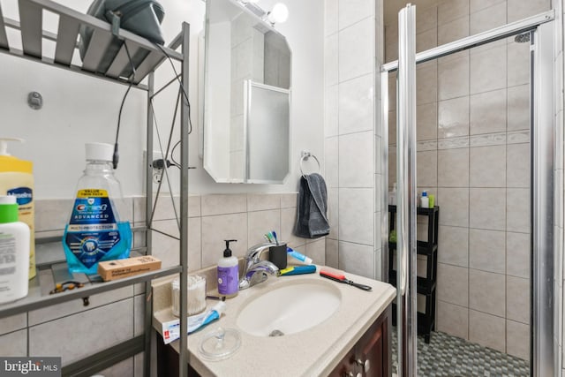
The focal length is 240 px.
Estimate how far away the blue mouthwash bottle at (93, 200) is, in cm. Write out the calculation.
Endpoints: (95, 142), (95, 274)
Physical span ~ 25.8 cm
Span in the image = 274 - 142 = 132 px
Distance from the camera = focal length * physical span / span in the image = 240 * 25.8 / 132 = 46.9 cm
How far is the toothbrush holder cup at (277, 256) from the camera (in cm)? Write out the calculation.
Endpoints: (279, 243), (279, 269)
Physical span ~ 11.5 cm
Span in the image = 269 - 243 = 26 px
Distance from the camera = focal length * physical span / span in the image = 240 * 11.5 / 26 = 106.2 cm
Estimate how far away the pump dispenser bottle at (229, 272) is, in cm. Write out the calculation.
Endpoints: (228, 239), (228, 298)
Physical span ~ 20.1 cm
Span in the image = 298 - 239 = 59 px
Distance from the camera = focal length * physical span / span in the image = 240 * 20.1 / 59 = 81.8 cm
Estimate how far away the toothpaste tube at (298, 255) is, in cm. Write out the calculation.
Endpoints: (286, 249), (312, 263)
Physical span ~ 13.5 cm
Span in the image = sqrt((312 - 286)**2 + (263 - 249)**2) = 30 px
Distance from the camera = focal length * physical span / span in the image = 240 * 13.5 / 30 = 108.0 cm
